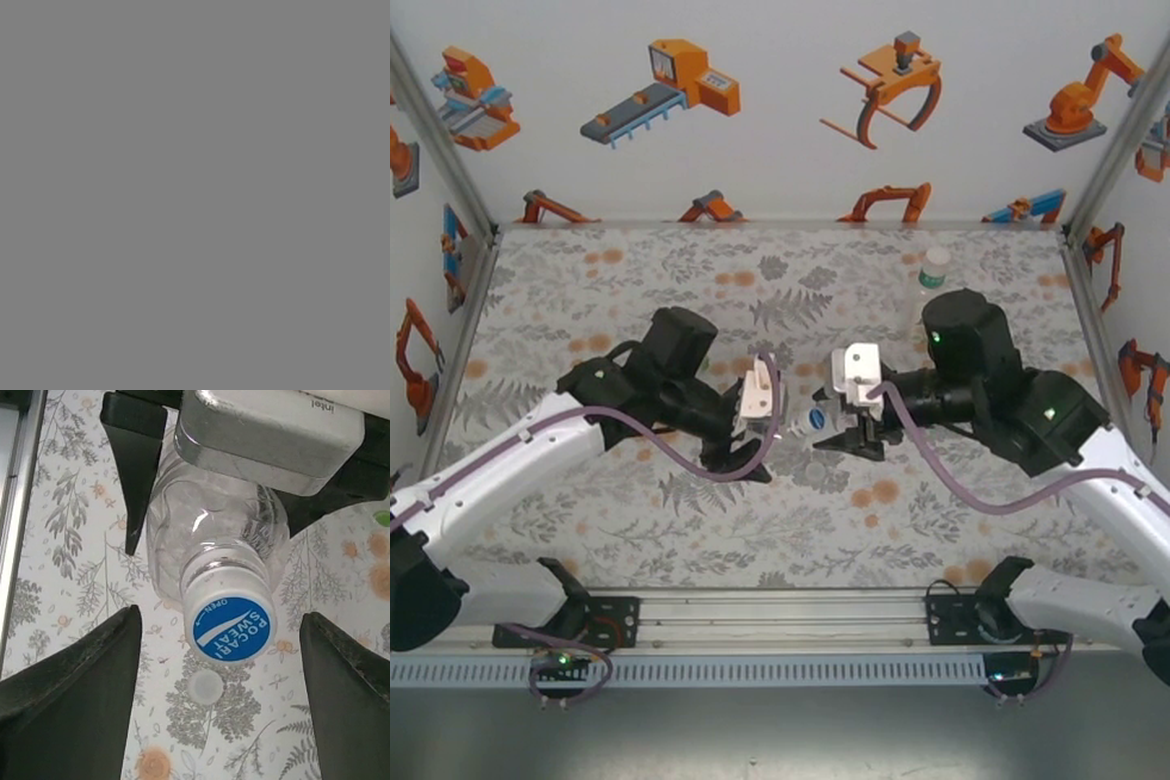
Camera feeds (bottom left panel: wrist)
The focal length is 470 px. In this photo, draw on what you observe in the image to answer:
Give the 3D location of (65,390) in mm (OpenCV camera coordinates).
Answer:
(-133, -201, 482)

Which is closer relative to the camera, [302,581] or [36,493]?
[36,493]

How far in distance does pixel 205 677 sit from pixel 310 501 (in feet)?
0.924

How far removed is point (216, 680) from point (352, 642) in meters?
0.343

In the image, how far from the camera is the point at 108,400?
15.2 centimetres

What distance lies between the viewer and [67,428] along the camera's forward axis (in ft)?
1.553

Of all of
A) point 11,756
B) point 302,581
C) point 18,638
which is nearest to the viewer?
point 11,756

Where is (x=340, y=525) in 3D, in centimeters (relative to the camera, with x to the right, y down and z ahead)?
(16.3, -6.7, 51.3)

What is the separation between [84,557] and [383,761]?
40.3 centimetres

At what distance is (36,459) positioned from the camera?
46.3 centimetres

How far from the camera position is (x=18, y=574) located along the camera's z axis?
17.13 inches

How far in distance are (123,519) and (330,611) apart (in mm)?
234

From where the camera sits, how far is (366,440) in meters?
0.112

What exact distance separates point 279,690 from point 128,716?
34.5 cm

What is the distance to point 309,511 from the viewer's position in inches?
8.07

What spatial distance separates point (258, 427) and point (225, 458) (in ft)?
0.048

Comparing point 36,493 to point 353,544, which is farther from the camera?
point 353,544

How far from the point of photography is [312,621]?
13.5 centimetres

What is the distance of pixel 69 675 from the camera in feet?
0.308

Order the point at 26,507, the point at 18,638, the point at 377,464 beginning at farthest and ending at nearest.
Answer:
1. the point at 26,507
2. the point at 18,638
3. the point at 377,464

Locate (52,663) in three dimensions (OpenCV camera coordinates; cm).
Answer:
(-3.0, 1.6, 10.2)

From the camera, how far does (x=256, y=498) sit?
0.187 meters
